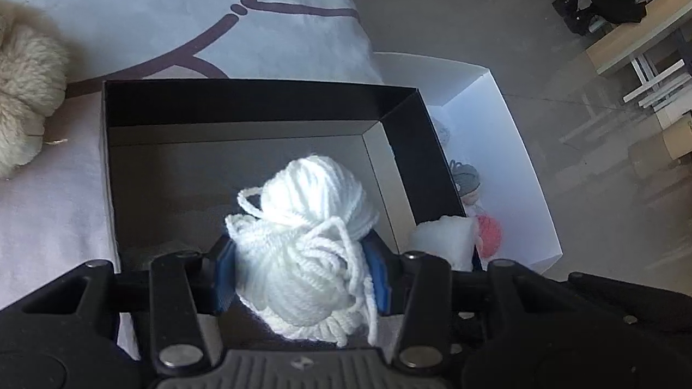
From this photo, how wide is the white yarn ball at (303, 277)? Around 4.0 cm
what depth is the white yarn ball at (303, 277) at Around 12.0 cm
What is the true length of the white yarn ball at (303, 277), not its size in pixels? Around 6.2 cm
